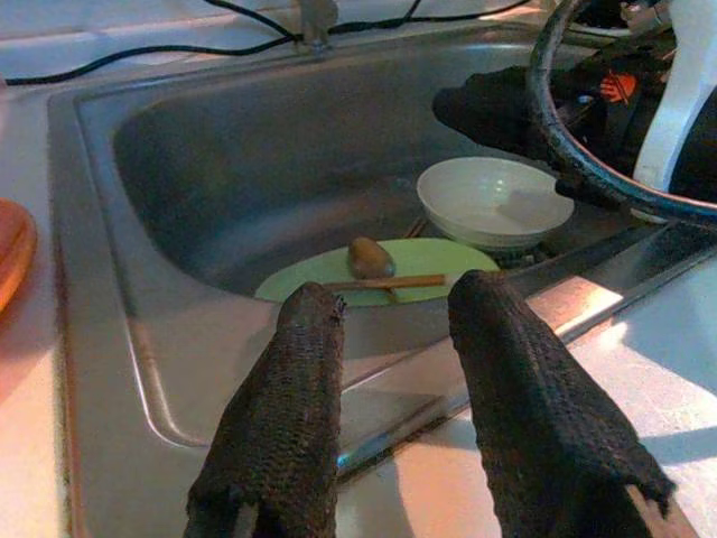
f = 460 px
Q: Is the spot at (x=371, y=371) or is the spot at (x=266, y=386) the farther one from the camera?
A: spot at (x=371, y=371)
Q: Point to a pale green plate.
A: (x=421, y=257)
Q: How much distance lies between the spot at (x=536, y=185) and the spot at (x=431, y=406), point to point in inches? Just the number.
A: 17.6
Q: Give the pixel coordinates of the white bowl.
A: (x=493, y=202)
